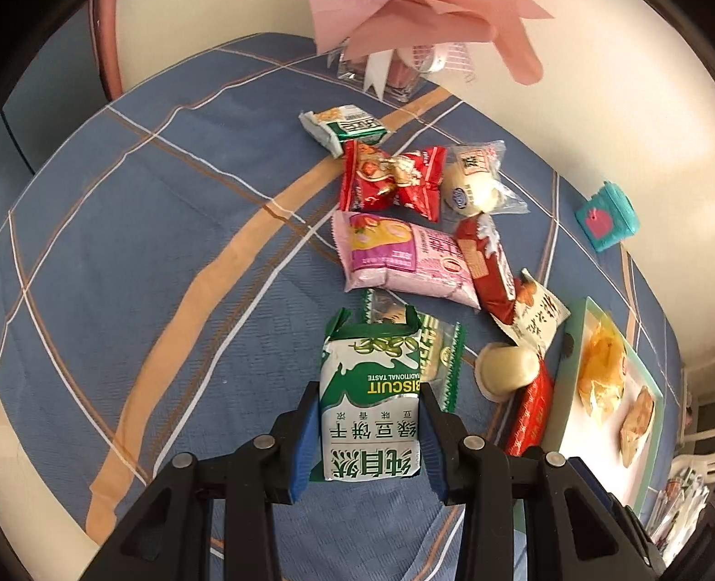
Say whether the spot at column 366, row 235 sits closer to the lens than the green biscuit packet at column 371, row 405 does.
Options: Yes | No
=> No
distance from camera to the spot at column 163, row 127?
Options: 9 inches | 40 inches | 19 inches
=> 9 inches
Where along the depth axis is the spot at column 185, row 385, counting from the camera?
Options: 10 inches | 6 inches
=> 6 inches
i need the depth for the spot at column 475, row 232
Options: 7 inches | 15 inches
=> 7 inches
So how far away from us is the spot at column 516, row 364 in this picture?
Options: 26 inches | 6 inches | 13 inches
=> 6 inches
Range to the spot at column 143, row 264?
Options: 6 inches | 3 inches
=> 6 inches
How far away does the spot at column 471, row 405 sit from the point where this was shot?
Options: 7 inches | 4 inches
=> 7 inches
